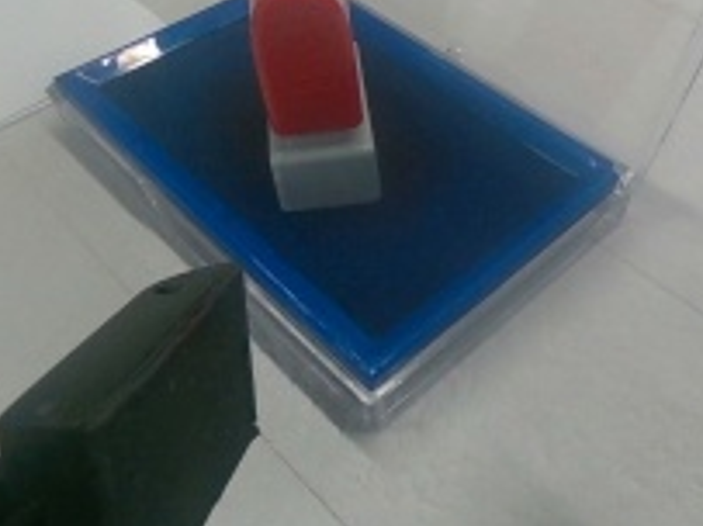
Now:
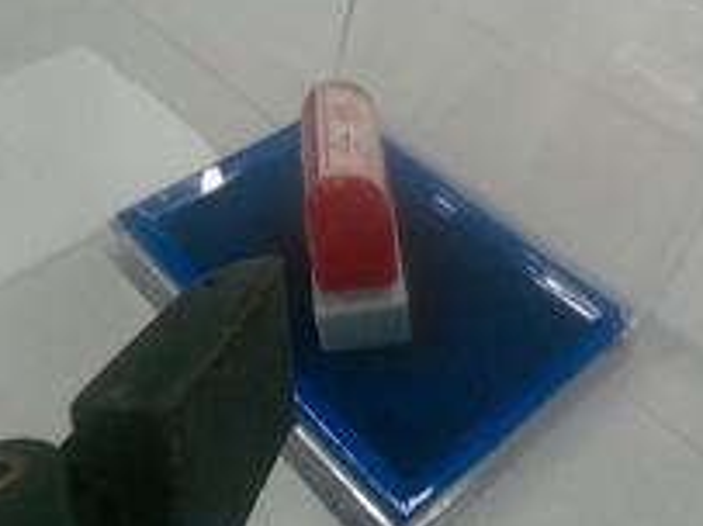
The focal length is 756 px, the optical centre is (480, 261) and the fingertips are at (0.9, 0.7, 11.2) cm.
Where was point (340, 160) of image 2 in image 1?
out of view
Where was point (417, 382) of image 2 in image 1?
[387, 242]
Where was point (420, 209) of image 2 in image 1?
[390, 69]
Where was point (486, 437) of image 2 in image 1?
[465, 301]
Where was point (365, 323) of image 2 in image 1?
[328, 175]
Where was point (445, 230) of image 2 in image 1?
[416, 90]
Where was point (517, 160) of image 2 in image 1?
[495, 25]
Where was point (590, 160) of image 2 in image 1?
[574, 17]
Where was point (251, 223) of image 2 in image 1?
[203, 86]
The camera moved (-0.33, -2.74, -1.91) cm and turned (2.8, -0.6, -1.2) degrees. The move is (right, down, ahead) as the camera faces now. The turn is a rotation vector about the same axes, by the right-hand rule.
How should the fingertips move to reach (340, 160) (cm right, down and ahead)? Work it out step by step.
Match in image 1: out of view, so can't triangulate
Depth by eye ≈ 16.8 cm
Right of the camera = (x − centre x) × depth ÷ focal length = (340 − 480) × 16.8 ÷ 756 = -3.1 cm
Down from the camera = (y − centre y) × depth ÷ focal length = (160 − 261) × 16.8 ÷ 756 = -2.2 cm
From the fingertips = (right, down, depth) − fingertips = (-3.1, -2.2, 16.8) − (0.9, 0.7, 11.2) = (-4.0, -2.9, 5.6) cm
If I closed now, would that point be between the fingertips? no
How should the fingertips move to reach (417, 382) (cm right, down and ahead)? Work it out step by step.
Match in image 1: (387, 242)
Lens distortion: small
Corrected for the turn = (387, 242) rotated by (-2.8, 0.6, 1.2) degrees = (395, 277)
Shift in y = 277 − 382 = -105 px
Pixels from centre = 277 − 261 = 16 px
Depth = (focal length × move down − pixels from centre × move ahead) ÷ shift = (756 × (-2.74) − 16 × (-1.91)) ÷ (-105) = (-2071.44 − (-30.56)) ÷ (-105) = -2040.88 ÷ (-105) = 19.4 cm
Right of the camera = (x − centre x) × depth ÷ focal length = (417 − 480) × 19.4 ÷ 756 = -1.6 cm
Down from the camera = (y − centre y) × depth ÷ focal length = (382 − 261) × 19.4 ÷ 756 = 3.1 cm
From the fingertips = (right, down, depth) − fingertips = (-1.6, 3.1, 19.4) − (0.9, 0.7, 11.2) = (-2.5, 2.4, 8.2) cm
If I closed now, would that point be between the fingertips? no
